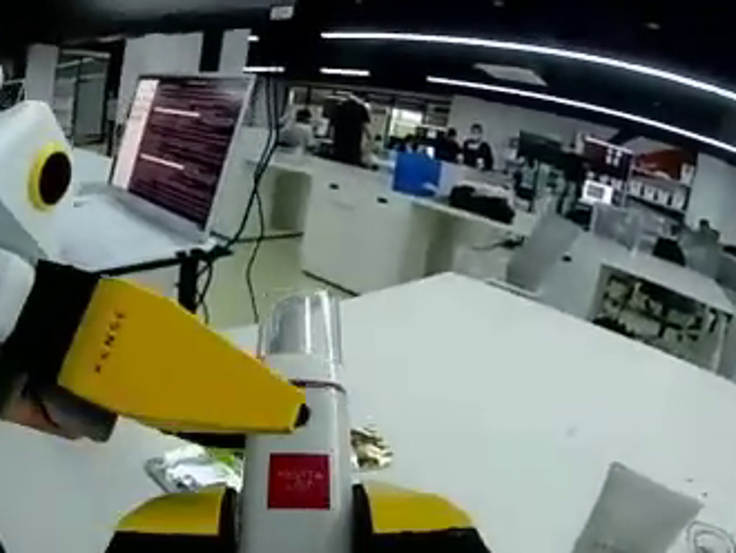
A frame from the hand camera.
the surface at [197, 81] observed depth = 66.5 centimetres
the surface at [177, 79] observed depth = 70.0 centimetres
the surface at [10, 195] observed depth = 13.1 centimetres
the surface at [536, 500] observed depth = 44.9 centimetres
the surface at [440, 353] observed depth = 77.6 centimetres
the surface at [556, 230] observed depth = 219.4 centimetres
